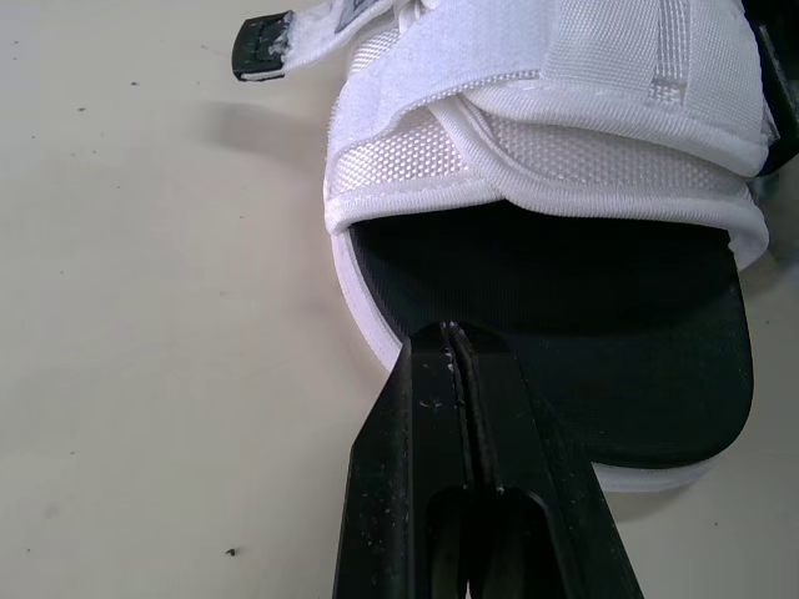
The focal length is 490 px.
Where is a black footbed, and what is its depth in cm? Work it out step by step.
Position in the image: (628, 362)
Edges: (381, 311), (749, 357)
Span in the image = sqrt((749 - 381)^2 + (357 - 311)^2) = 371 px
True span ≈ 8.0 cm
Depth = focal length * true span / span in the image = 490 * 8.0 / 371 = 10.6 cm
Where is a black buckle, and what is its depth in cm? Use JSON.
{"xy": [259, 49], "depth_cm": 13.4}
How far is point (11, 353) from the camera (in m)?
0.10
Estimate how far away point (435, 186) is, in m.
0.10
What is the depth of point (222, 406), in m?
0.10
